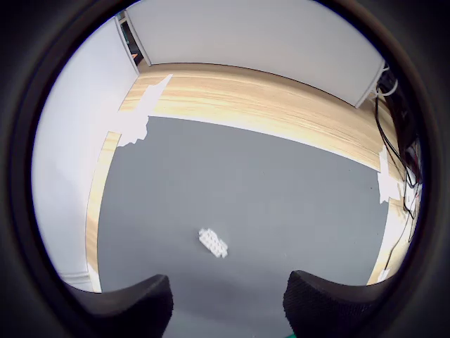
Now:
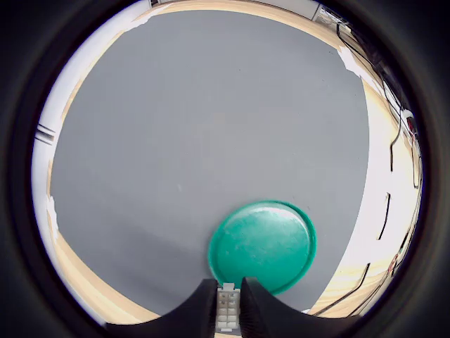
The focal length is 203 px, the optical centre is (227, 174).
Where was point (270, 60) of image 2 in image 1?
[321, 248]
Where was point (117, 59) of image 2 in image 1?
[140, 229]
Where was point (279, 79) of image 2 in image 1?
[324, 268]
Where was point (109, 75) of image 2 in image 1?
[145, 256]
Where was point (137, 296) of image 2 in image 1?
out of view
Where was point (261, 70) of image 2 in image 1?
[312, 265]
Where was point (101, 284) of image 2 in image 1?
out of view
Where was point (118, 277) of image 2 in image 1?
out of view
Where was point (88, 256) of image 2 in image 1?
out of view
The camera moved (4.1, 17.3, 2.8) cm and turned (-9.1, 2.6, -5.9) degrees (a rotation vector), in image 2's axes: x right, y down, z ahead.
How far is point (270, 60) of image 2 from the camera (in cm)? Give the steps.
Same point in image 1: (321, 248)
Lens distortion: too large to triangulate
Depth by eye ≈ 15.9 cm
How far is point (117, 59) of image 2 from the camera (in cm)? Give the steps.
Same point in image 1: (140, 229)
Lens distortion: too large to triangulate
Depth by eye ≈ 16.3 cm
